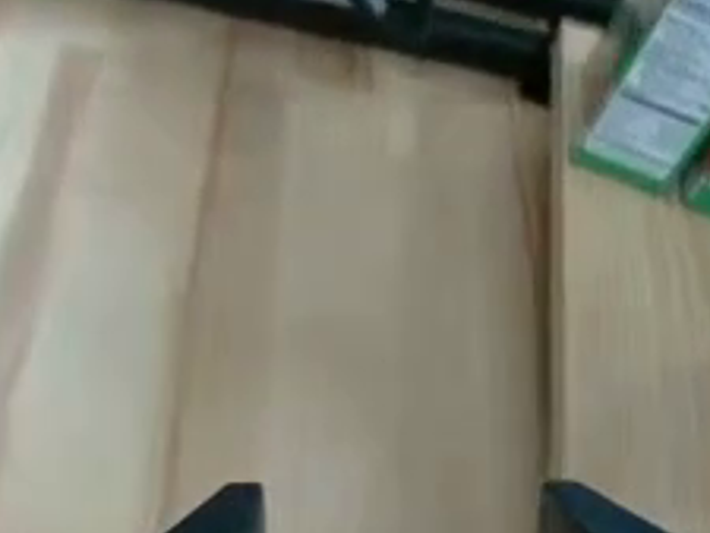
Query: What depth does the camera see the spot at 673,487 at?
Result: 344 millimetres
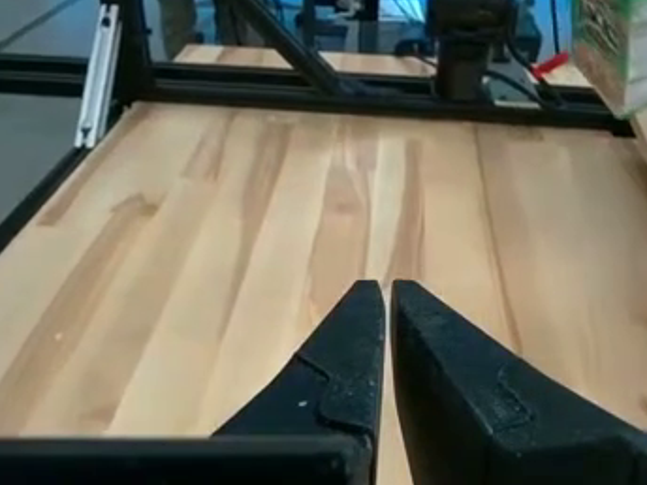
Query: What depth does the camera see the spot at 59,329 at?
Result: 403 millimetres
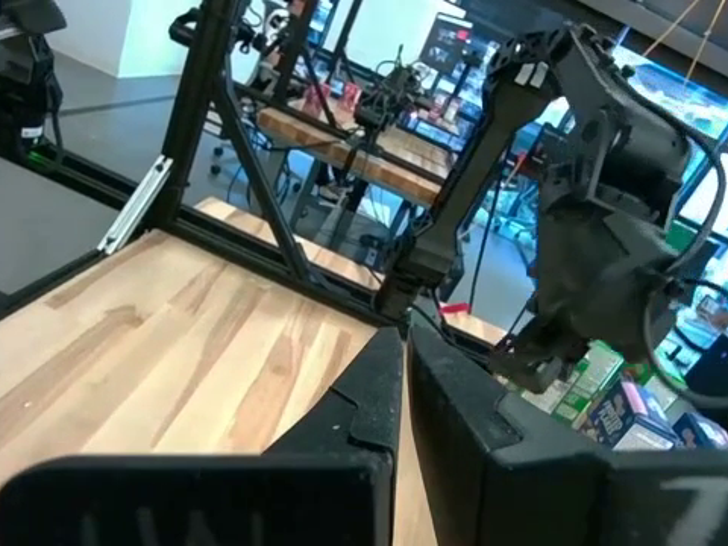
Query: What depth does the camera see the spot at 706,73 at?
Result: 3730 millimetres
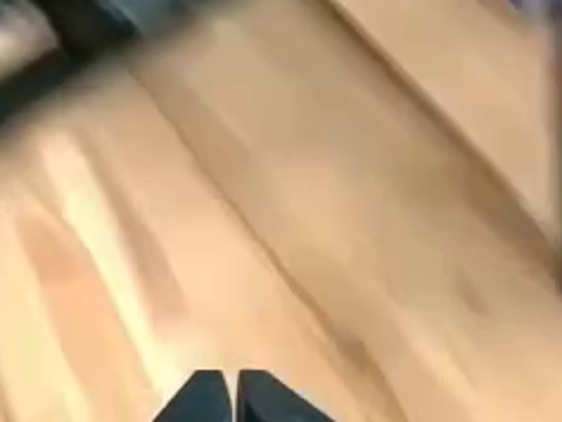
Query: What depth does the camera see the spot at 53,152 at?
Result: 608 millimetres
